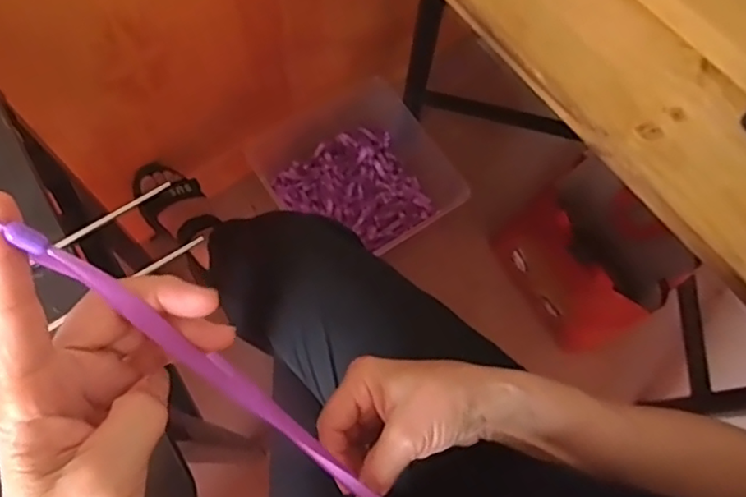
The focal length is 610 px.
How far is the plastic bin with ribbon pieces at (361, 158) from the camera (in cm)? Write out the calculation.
Opposite edges: (276, 205), (414, 116)
Real size ~ 31.1 cm
Size in pixels = sqrt((414 - 276)**2 + (205 - 116)**2) = 164 px
Depth = focal length * real size / size in pixels = 610 * 31.1 / 164 = 115.7 cm
